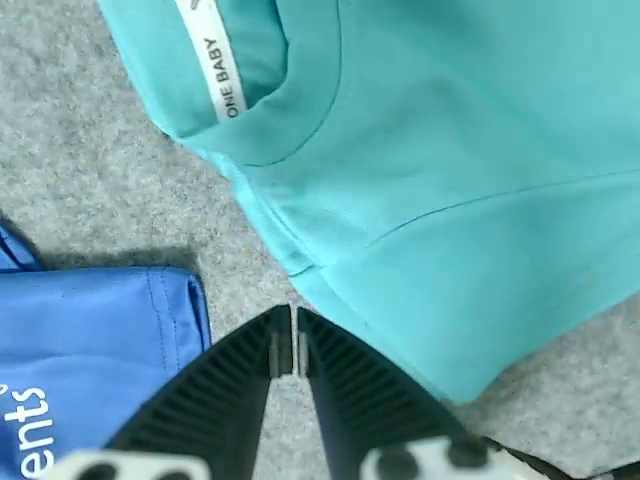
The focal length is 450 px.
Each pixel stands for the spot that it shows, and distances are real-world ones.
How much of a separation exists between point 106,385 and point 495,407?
7.37 inches

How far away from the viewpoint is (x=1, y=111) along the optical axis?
0.543 feet

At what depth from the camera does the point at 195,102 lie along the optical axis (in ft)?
0.536

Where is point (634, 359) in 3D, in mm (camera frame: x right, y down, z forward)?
(152, 57, 217)

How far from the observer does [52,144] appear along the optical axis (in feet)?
0.560

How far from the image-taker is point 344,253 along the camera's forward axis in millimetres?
179

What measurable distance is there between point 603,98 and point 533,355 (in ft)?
0.388

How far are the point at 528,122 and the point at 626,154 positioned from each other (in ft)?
0.131

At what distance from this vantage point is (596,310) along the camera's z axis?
0.193m

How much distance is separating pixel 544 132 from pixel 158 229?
15.4cm

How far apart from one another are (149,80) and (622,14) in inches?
6.45

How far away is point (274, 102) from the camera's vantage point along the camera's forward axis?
0.162 meters

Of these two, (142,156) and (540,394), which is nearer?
(142,156)

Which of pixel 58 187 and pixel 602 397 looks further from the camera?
pixel 602 397

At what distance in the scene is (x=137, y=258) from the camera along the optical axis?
19.0cm

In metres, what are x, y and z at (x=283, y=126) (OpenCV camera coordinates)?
(-0.013, -0.042, 0.166)

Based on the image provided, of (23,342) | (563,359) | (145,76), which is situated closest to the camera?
(145,76)

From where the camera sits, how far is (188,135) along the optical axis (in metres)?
0.166

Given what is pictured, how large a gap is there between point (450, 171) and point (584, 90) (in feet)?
0.176

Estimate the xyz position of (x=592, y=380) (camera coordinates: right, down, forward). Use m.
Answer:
(0.134, 0.068, 0.221)

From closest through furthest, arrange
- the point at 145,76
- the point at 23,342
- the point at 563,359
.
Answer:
the point at 145,76
the point at 23,342
the point at 563,359

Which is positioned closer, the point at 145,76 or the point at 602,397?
the point at 145,76

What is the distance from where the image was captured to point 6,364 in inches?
7.60
